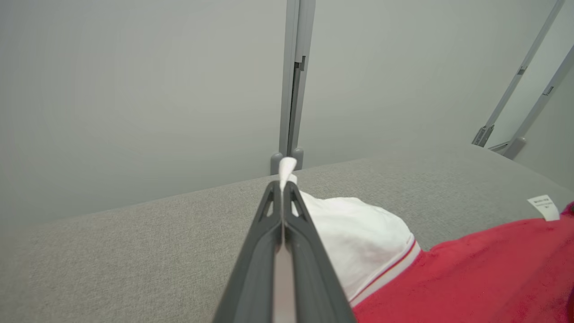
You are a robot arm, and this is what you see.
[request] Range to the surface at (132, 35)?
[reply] 37.0 cm.
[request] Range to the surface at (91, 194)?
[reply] 48.9 cm.
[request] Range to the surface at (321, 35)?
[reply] 51.3 cm.
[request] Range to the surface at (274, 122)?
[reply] 59.0 cm.
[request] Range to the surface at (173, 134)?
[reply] 49.6 cm.
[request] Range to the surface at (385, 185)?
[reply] 37.1 cm.
